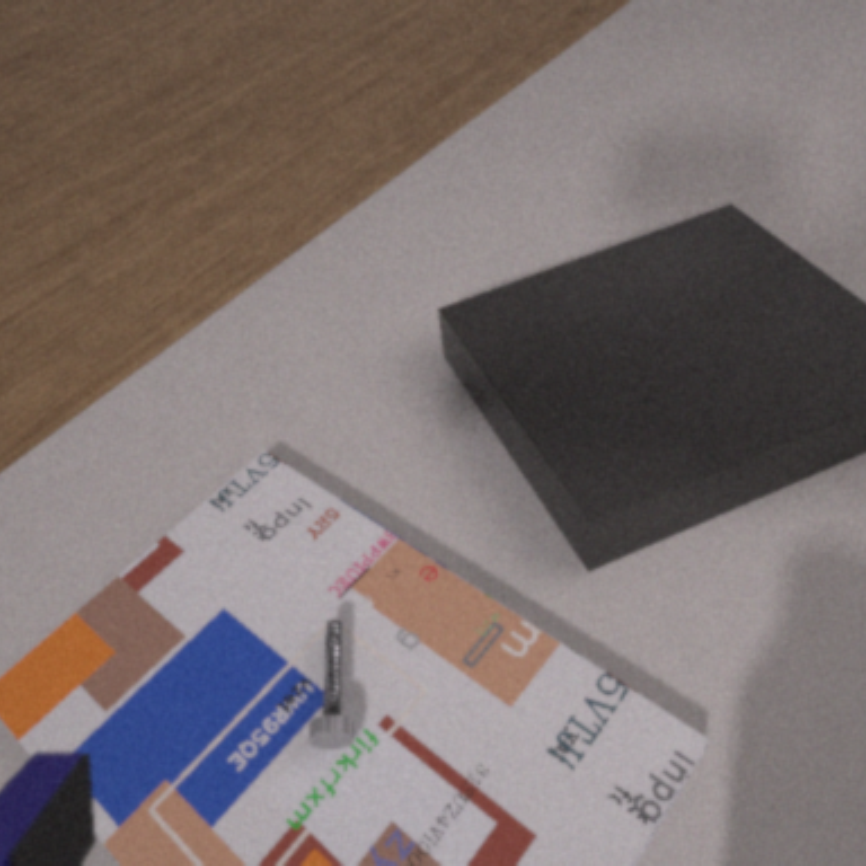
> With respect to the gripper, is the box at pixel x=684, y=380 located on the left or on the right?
right
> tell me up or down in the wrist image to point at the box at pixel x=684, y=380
up
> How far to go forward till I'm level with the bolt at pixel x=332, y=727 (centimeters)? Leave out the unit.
13.5
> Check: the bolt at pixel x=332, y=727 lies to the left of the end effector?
Yes
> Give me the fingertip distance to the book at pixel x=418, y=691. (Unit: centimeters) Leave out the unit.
16.7
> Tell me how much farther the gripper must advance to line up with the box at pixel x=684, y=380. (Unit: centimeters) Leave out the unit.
22.1
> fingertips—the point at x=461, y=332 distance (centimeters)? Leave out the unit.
26.5
